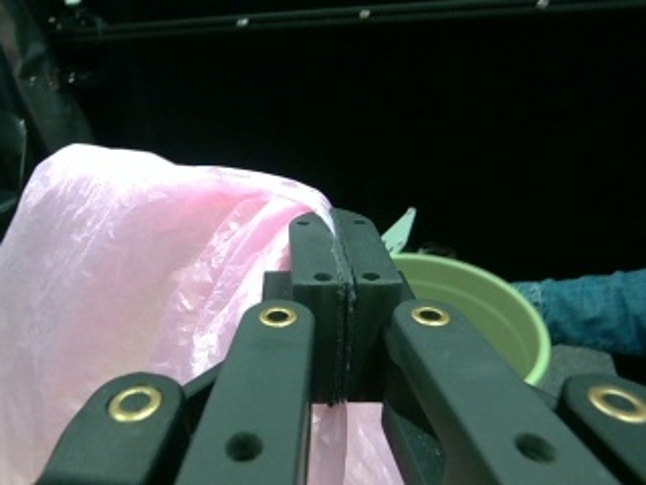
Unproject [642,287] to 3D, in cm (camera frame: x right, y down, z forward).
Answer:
(42.3, 6.0, 60.7)

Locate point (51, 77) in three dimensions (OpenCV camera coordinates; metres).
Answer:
(-0.911, -0.553, 1.402)

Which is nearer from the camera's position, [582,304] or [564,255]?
[582,304]

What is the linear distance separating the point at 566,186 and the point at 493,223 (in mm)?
217

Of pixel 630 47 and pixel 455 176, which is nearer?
pixel 630 47

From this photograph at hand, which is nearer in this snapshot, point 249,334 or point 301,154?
point 249,334

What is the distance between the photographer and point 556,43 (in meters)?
1.130

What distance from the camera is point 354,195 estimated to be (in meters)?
1.447

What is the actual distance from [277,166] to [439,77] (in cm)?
56.3

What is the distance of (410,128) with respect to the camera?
1306 mm

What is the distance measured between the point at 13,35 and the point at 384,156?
4.082 feet

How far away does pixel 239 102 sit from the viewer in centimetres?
138.8

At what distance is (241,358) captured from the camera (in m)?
0.064

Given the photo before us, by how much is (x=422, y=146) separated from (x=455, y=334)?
4.318 ft

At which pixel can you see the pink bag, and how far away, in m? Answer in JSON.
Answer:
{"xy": [118, 324], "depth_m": 0.163}

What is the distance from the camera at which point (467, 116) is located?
49.51 inches

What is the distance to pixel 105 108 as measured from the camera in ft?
4.978

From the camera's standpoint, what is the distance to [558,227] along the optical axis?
135.7 cm
